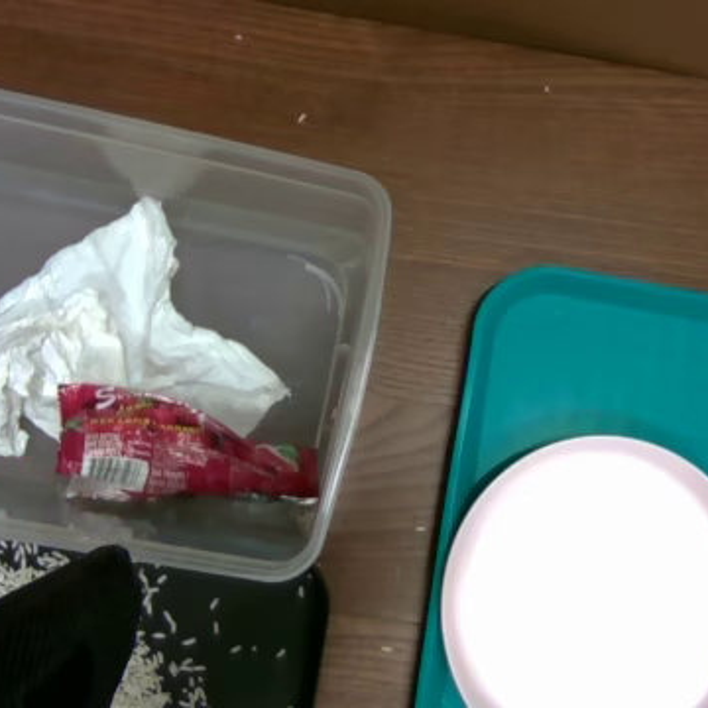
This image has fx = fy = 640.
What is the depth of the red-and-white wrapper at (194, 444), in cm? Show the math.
Physical span ≈ 12.2 cm
Opposite edges: (60, 441), (304, 447)
Apparent span = √((304 - 60)² + (447 - 441)²) = 244 px
Distance = focal length · physical span / apparent span = 640 · 12.2 / 244 = 32.0 cm
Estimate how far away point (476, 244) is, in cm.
40.4
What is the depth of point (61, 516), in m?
0.33
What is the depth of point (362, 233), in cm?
34.4
